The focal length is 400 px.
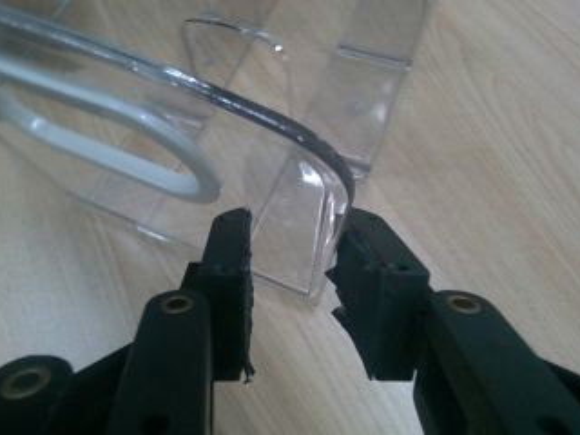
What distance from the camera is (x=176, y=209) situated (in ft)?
0.704

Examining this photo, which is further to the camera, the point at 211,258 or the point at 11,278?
the point at 11,278

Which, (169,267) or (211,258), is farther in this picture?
(169,267)

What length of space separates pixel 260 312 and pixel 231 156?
9.2cm

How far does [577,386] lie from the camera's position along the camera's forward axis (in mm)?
64

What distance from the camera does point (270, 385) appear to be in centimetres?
18.1

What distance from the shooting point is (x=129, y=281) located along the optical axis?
199 millimetres

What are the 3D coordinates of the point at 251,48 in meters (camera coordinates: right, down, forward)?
(-0.026, -0.111, 0.257)

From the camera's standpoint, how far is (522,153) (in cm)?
22.6

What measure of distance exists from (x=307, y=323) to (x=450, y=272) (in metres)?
0.075

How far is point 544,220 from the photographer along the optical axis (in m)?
0.211

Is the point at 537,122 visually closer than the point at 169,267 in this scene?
No

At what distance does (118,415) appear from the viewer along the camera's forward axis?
0.047 m

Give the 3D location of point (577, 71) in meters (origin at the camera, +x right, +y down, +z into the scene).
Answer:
(0.170, -0.087, 0.246)

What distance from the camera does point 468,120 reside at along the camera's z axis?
23.4cm

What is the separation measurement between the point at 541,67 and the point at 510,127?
0.049 metres

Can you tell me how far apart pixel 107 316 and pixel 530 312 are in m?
0.205
